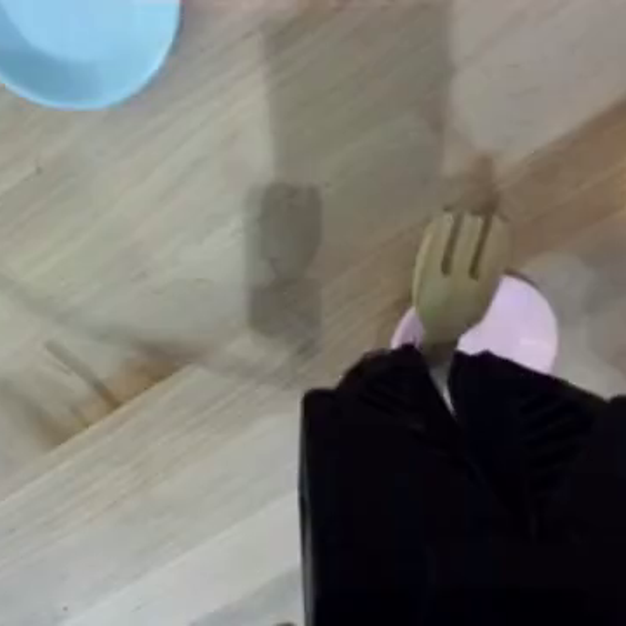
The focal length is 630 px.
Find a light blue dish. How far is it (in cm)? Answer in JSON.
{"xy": [65, 35], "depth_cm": 23.0}
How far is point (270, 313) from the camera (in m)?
0.287
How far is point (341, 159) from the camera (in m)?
0.261
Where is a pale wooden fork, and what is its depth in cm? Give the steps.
Pixel: (456, 277)
Endpoints: (443, 343), (472, 211)
Apparent size = √((472 - 443)² + (343 - 211)²) = 135 px
Actual size ≈ 4.1 cm
Depth = focal length × actual size / apparent size = 630 × 4.1 / 135 = 19.1 cm
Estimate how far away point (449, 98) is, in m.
0.255
